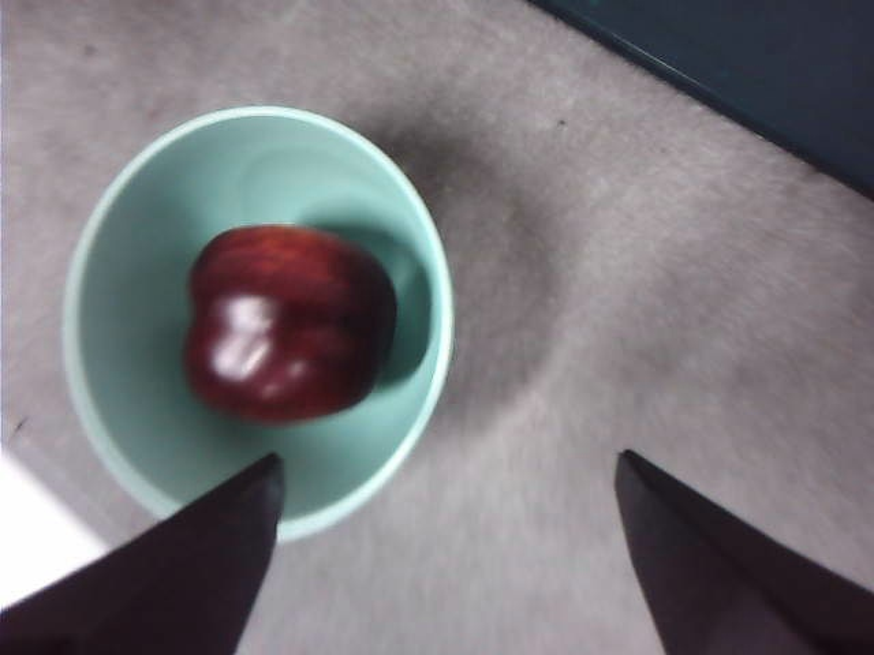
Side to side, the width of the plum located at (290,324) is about 5.9 centimetres.
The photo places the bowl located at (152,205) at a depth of 19.6 centimetres.
